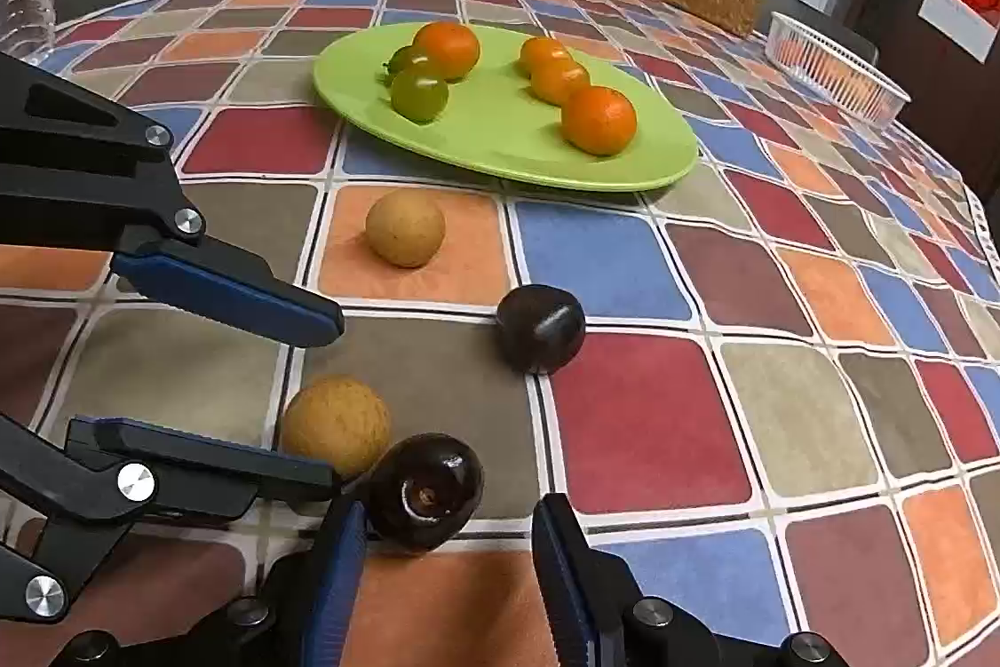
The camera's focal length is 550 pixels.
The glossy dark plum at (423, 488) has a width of 0.03 metres.
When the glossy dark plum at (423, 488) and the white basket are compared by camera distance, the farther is the white basket.
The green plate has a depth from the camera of 0.27 metres.
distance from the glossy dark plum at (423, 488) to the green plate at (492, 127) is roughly 0.21 metres
